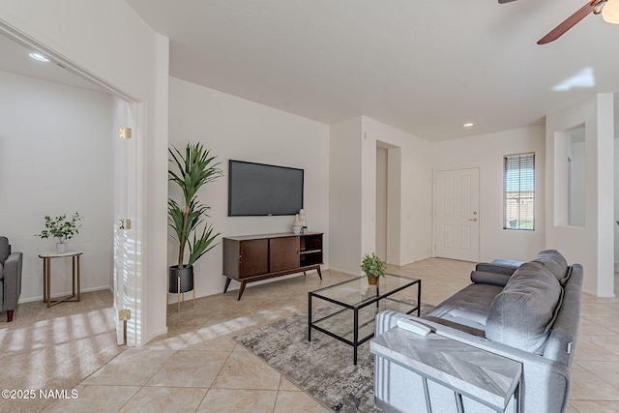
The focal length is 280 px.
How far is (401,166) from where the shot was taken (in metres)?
5.64

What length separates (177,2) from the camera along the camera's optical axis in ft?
6.91

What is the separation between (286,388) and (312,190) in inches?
137

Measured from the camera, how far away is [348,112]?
14.8ft

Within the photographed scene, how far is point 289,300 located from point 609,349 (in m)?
2.92

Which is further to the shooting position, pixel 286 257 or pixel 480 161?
pixel 480 161

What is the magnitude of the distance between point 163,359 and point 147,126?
1851 mm

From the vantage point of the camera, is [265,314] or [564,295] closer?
[564,295]

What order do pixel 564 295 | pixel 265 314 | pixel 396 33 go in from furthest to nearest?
pixel 265 314
pixel 396 33
pixel 564 295

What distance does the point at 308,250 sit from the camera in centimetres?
430

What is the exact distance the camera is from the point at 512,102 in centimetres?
397

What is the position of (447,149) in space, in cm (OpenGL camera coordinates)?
(312, 129, -631)

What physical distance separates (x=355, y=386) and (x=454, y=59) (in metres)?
3.08

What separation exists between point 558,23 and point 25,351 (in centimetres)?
494

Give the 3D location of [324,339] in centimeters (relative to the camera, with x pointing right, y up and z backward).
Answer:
(13, -114, -240)

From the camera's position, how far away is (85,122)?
11.9ft

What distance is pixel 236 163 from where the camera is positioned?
379 centimetres

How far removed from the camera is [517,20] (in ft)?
7.34

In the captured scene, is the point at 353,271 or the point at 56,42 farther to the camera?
the point at 353,271

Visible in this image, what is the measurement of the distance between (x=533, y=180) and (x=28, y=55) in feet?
24.6

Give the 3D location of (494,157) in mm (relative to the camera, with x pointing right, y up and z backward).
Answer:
(3732, 994, -5625)

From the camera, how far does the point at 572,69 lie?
3023 millimetres

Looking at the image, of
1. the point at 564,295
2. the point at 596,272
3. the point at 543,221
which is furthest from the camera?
the point at 543,221
